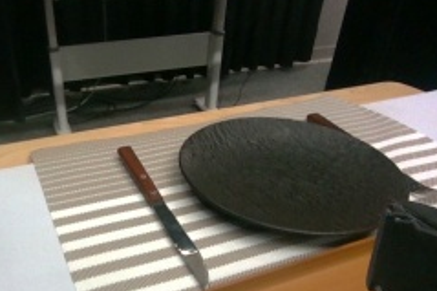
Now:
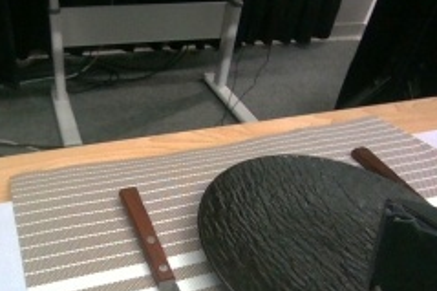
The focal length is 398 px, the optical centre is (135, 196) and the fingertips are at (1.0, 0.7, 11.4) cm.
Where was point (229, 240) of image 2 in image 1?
[204, 171]
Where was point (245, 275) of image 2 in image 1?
[220, 191]
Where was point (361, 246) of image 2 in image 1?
[308, 173]
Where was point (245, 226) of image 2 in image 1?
[217, 163]
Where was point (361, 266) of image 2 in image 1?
[307, 184]
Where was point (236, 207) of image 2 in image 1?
[209, 152]
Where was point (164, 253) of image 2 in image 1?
[155, 184]
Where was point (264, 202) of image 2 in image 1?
[231, 148]
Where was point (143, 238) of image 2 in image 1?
[137, 176]
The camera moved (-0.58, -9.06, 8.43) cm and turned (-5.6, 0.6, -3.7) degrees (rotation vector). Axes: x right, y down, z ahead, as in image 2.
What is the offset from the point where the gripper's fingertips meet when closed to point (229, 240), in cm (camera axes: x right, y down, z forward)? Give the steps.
In image 1: (204, 171)
Lens distortion: small
Corrected for the turn = (204, 171) rotated by (5.6, -0.6, 3.7) degrees = (203, 136)
Parallax in y = 136 - 240 = -104 px
Pixels from centre = 136 - 196 = -60 px
Depth = (focal length * move down - pixels from centre * move ahead) / parallax = (398 * (-9.06) - (-60) * 8.43) / (-104) = (-3605.88 - (-505.8)) / (-104) = -3100.08 / (-104) = 29.8 cm
Right of the camera = (x - centre x) * depth / focal length = (229 - 135) * 29.8 / 398 = 7.0 cm
Down from the camera = (y - centre y) * depth / focal length = (240 - 196) * 29.8 / 398 = 3.3 cm
From the fingertips = (right, down, depth) - fingertips = (7.0, 3.3, 29.8) - (1.0, 0.7, 11.4) = (6.0, 2.6, 18.4) cm
Between the fingers? no
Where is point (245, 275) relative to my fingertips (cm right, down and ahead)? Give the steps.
In image 1: (220, 191)
Lens distortion: small
Corrected for the turn = (220, 191) rotated by (5.6, -0.6, 3.7) degrees = (217, 157)
Parallax in y = 157 - 275 = -118 px
Pixels from centre = 157 - 196 = -39 px
Depth = (focal length * move down - pixels from centre * move ahead) / parallax = (398 * (-9.06) - (-39) * 8.43) / (-118) = (-3605.88 - (-328.77)) / (-118) = -3277.11 / (-118) = 27.8 cm
Right of the camera = (x - centre x) * depth / focal length = (245 - 135) * 27.8 / 398 = 7.7 cm
Down from the camera = (y - centre y) * depth / focal length = (275 - 196) * 27.8 / 398 = 5.5 cm
From the fingertips = (right, down, depth) - fingertips = (7.7, 5.5, 27.8) - (1.0, 0.7, 11.4) = (6.7, 4.8, 16.4) cm
Between the fingers? no
